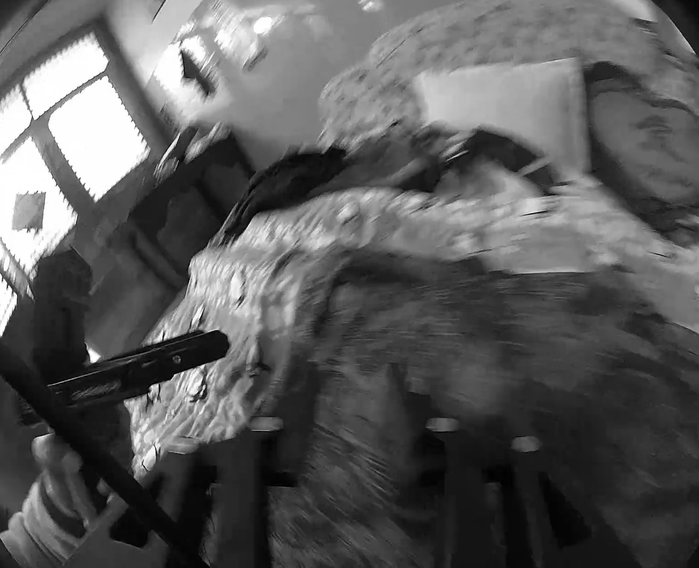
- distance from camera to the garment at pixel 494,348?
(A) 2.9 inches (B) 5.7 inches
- (B)
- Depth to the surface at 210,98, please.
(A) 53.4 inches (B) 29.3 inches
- (A)
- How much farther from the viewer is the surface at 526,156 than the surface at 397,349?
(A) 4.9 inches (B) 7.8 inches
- (B)
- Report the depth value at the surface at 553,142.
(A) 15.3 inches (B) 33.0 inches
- (A)
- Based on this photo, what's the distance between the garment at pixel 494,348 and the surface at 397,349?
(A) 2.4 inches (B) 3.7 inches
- (A)
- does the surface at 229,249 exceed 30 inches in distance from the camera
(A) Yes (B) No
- (B)
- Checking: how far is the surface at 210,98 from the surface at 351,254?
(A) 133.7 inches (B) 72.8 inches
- (B)
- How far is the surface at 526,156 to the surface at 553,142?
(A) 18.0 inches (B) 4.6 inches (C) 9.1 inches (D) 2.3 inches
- (B)
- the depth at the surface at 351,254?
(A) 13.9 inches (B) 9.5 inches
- (B)
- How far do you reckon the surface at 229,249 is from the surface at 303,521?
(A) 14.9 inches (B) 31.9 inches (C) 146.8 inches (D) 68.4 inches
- (A)
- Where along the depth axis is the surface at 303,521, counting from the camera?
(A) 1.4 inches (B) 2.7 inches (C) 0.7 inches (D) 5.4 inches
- (D)
